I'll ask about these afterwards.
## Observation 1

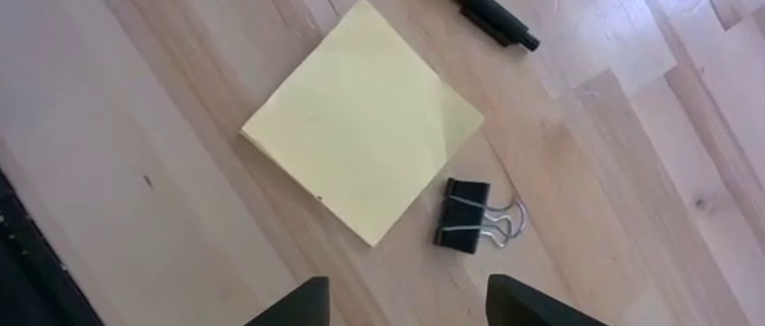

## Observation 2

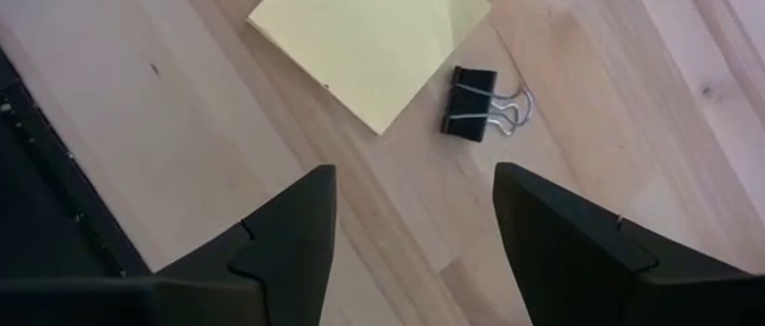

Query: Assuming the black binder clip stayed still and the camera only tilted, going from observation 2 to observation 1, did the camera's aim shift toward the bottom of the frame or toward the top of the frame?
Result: toward the top of the frame
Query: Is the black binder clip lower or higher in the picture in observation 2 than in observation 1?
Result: higher
